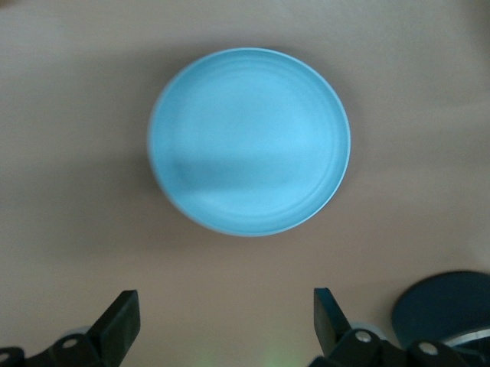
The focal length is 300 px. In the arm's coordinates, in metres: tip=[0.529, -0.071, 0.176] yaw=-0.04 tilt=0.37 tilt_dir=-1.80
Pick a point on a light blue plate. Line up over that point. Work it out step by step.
Light blue plate: pixel (249, 172)
Where the gripper would land: (247, 162)
Gap right in the picture ≈ 0.003 m
Gap up in the picture ≈ -0.011 m
Picture right, in the arm's axes = (cos(yaw), sin(yaw)) = (cos(-0.04), sin(-0.04)) = (0.999, -0.040)
Picture up, in the arm's axes = (-sin(yaw), cos(yaw)) = (0.040, 0.999)
Move = gap right × picture right + gap up × picture up = 0.003 × (0.999, -0.040) + (-0.011) × (0.040, 0.999) = (0.003, -0.011) m
New position = tip + move = (0.529, -0.071) + (0.003, -0.011) = (0.532, -0.082) m
Distance to move = √(0.003² + (-0.011)²) = 0.011 m
Lined up before moving (within 0.02 m)? 0.011 < 0.02, so yes
